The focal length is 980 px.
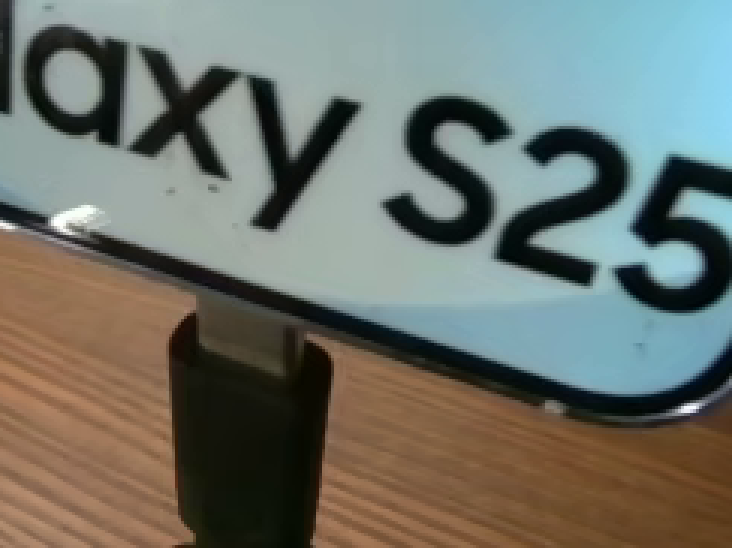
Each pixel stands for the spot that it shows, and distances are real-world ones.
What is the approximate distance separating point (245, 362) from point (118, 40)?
0.099 feet

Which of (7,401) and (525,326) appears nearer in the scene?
(525,326)

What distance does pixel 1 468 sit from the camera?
1.159ft

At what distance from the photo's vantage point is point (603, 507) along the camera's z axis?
279 millimetres

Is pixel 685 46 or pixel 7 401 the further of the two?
pixel 7 401

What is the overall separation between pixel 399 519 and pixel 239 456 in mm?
224

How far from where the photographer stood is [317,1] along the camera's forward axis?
5.4 centimetres

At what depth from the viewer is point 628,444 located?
0.28 m

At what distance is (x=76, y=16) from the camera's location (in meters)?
0.06

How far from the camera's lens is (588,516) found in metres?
0.28

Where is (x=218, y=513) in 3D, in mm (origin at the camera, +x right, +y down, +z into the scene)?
(-13, 21, 85)

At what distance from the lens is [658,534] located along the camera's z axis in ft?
0.90

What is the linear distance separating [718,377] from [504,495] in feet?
0.79

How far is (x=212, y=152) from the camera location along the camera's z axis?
59 millimetres

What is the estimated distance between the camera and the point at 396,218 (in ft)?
0.19

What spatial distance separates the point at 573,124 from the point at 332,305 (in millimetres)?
18

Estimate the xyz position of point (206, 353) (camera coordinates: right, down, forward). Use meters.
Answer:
(-0.013, 0.007, 0.080)

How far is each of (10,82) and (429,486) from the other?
25.0 centimetres

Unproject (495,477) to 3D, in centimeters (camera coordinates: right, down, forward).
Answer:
(3.6, 5.8, 28.9)

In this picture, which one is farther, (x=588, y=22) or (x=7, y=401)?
(x=7, y=401)
